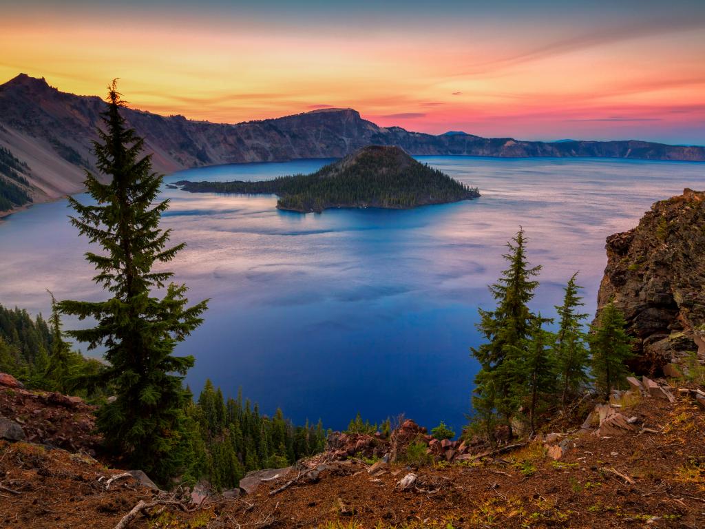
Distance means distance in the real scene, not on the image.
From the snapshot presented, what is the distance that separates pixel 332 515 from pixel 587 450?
829cm

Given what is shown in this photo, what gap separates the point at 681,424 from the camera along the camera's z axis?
1197cm

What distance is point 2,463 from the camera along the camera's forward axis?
11258 mm

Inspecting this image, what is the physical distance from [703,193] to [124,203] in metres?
36.6

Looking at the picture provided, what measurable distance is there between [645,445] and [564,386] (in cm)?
988

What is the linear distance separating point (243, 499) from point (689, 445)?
1243cm

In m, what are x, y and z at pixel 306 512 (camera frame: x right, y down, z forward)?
(-1.13, 6.11, 9.66)

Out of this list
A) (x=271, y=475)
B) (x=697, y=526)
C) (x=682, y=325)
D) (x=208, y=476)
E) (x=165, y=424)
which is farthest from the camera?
(x=208, y=476)

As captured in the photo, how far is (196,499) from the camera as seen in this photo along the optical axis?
11297mm

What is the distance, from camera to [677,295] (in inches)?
971

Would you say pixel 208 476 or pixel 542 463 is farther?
pixel 208 476

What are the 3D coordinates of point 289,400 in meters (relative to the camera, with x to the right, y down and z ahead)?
(-12.20, 26.34, 75.88)

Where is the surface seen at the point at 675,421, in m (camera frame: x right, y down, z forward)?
(10.10, 4.93, 12.27)

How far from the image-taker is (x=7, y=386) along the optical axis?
19.4 m

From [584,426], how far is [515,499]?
9.15 meters

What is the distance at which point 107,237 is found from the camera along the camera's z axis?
58.2 feet

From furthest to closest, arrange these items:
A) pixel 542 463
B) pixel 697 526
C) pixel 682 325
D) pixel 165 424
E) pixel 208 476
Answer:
1. pixel 208 476
2. pixel 682 325
3. pixel 165 424
4. pixel 542 463
5. pixel 697 526

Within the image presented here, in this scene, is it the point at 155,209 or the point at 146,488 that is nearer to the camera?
the point at 146,488

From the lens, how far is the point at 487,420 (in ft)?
81.5

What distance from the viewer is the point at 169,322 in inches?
691

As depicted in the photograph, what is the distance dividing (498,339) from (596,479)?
58.0ft

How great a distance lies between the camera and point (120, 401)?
58.5 feet

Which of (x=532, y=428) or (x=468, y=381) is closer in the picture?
(x=532, y=428)
